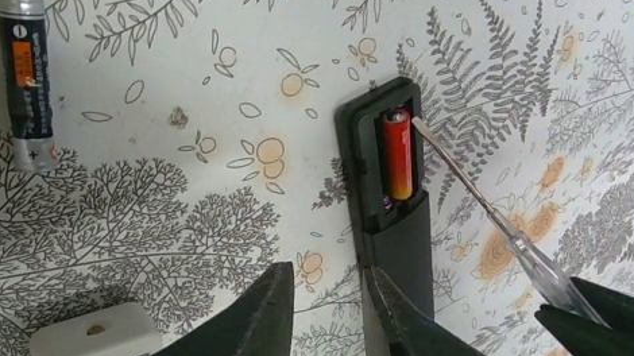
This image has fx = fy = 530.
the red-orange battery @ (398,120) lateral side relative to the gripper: right
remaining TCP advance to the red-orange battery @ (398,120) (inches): 2.9
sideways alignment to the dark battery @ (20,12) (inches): 2.7 left
